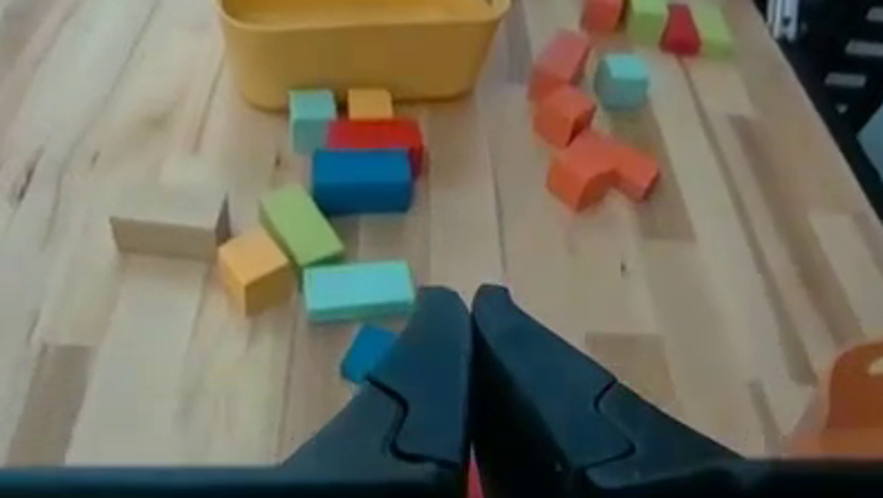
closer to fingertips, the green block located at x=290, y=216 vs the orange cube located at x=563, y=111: the green block
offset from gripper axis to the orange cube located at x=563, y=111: right: 0.106 metres / down: 0.059 metres
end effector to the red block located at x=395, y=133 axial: 0.363 metres
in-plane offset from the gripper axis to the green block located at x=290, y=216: left: 0.073 metres / down: 0.101 metres
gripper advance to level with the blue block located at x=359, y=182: 0.323 metres
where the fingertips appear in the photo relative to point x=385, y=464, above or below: above
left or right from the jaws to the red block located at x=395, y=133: left
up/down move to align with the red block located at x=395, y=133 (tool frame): down: 0.065 metres
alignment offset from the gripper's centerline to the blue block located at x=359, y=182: left: 0.032 metres / down: 0.085 metres
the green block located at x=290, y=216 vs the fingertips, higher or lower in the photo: higher
